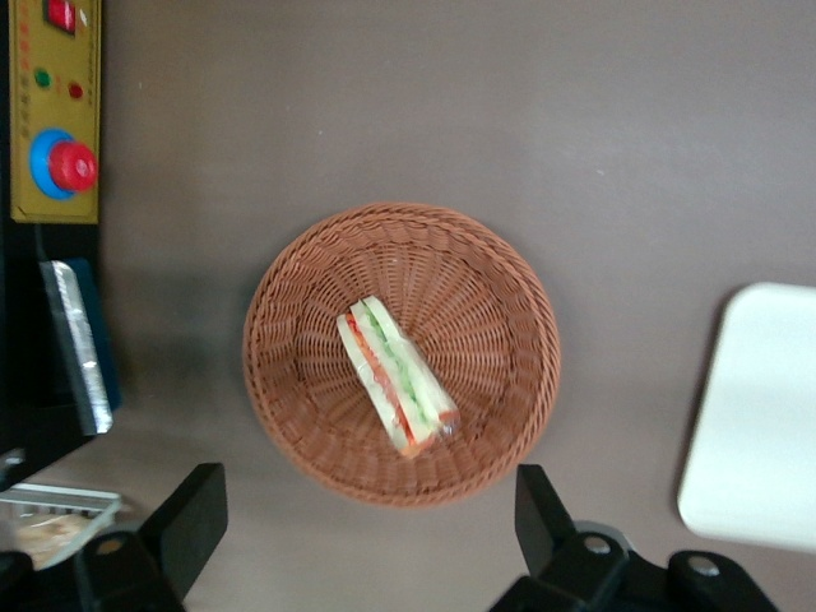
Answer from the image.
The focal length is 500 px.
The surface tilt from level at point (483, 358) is 5 degrees.
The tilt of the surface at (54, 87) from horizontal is 88 degrees.
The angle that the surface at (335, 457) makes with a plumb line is 34 degrees.
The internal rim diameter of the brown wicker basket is 272mm.
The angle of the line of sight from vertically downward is 12 degrees.
